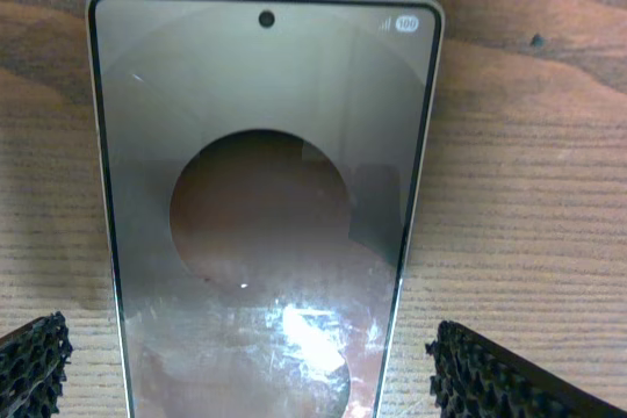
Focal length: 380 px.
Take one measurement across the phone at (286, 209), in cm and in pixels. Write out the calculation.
Real size ≈ 7.8 cm
Opposite edges: (106, 209), (412, 209)
Size in the image = 412 − 106 = 306 px
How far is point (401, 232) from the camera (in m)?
0.10
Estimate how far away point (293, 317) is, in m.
0.11
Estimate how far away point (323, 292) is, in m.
0.10
